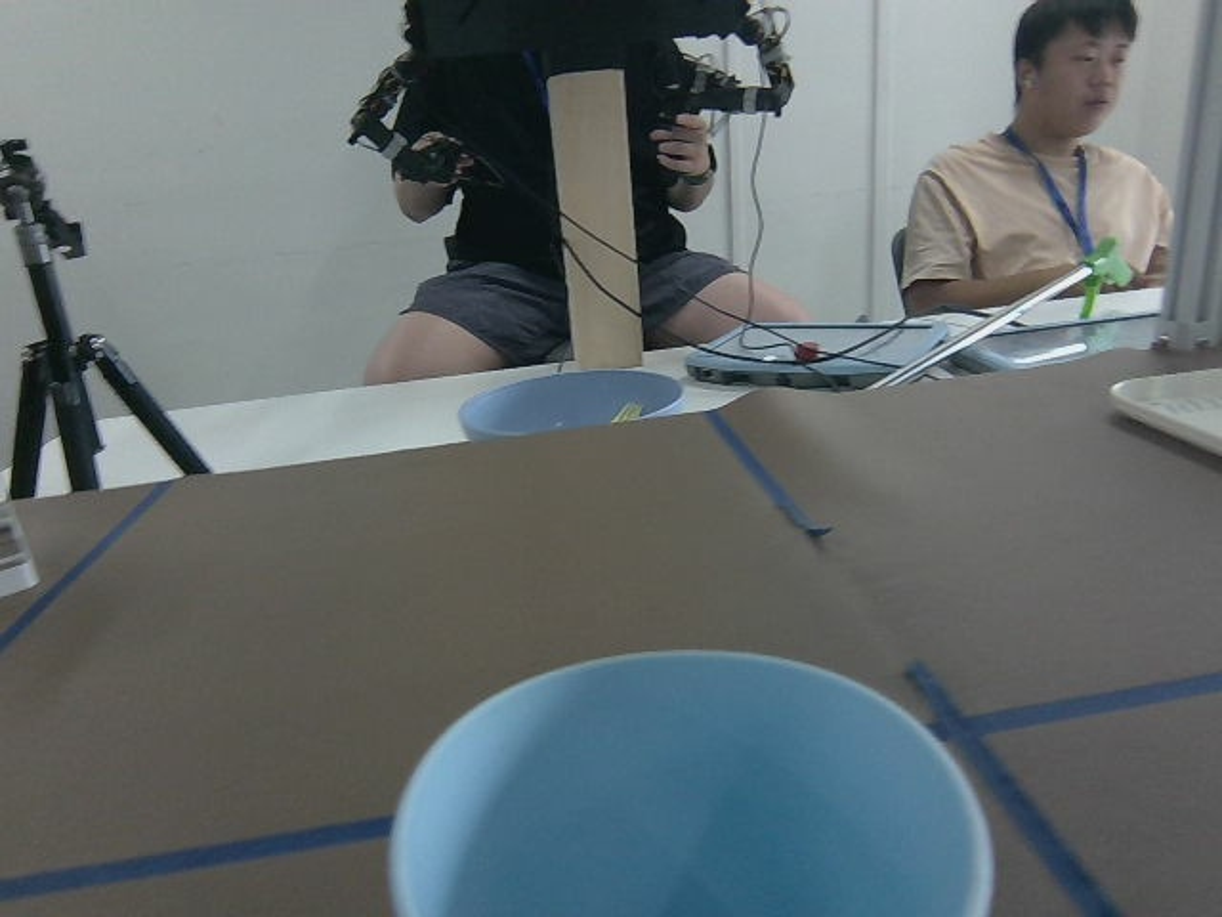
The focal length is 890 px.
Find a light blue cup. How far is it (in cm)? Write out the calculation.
Position in the image: (575, 400)
Opposite edges: (458, 414), (680, 385)
Size in pixels = sqrt((680 - 458)^2 + (414 - 385)^2) = 224 px
Physical size: about 19.7 cm
Distance from the camera = focal length * physical size / size in pixels = 890 * 19.7 / 224 = 78.3 cm
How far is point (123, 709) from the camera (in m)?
0.363
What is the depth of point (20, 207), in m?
0.714
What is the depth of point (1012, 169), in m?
1.730
